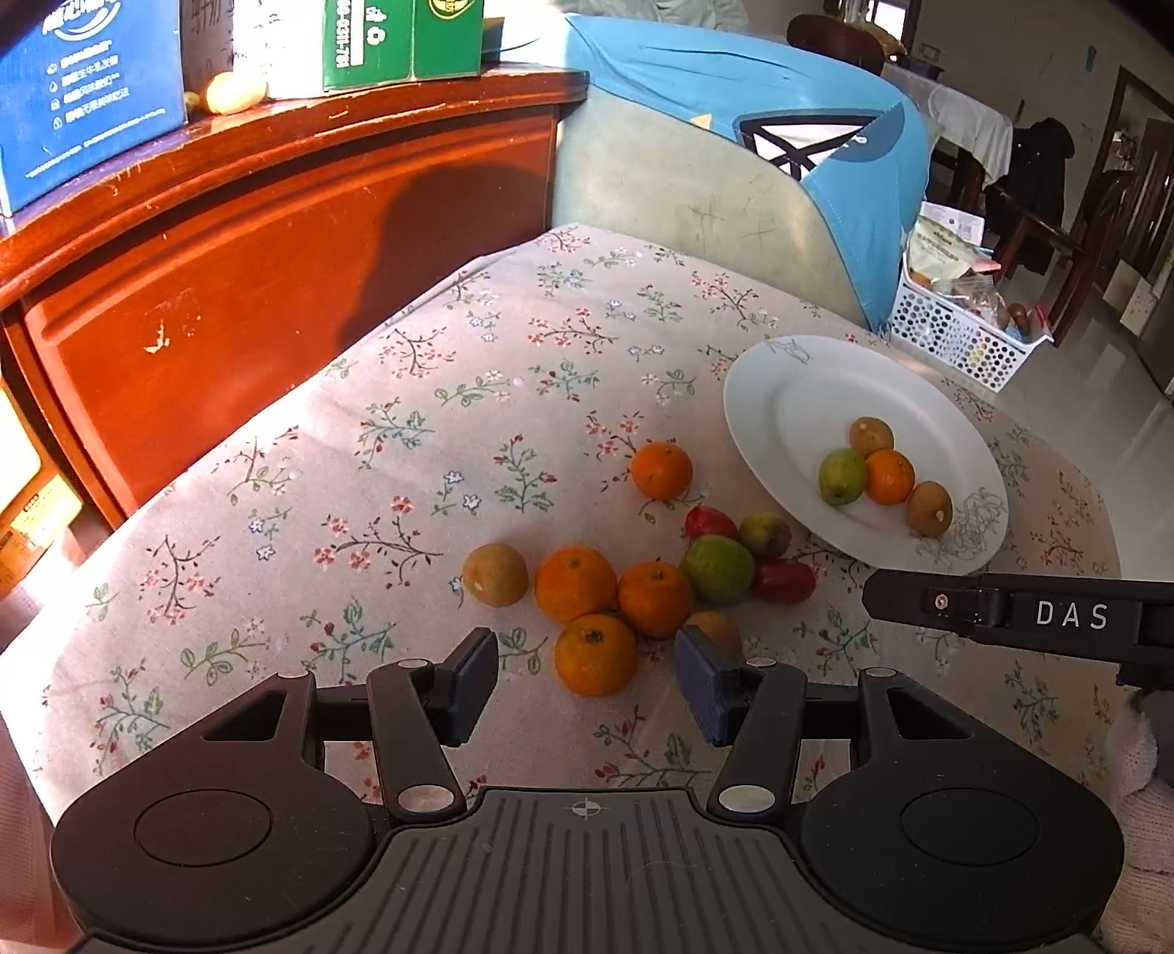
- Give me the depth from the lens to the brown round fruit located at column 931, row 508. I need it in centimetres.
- 25.7 centimetres.
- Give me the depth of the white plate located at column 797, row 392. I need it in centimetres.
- 33.7 centimetres.
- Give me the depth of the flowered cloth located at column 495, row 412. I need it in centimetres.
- 30.9 centimetres.
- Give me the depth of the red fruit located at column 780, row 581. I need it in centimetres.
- 23.2 centimetres.
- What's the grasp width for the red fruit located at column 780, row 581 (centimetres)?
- 2.0 centimetres.
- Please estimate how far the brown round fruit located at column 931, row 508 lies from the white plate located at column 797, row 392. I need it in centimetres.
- 12.1 centimetres.
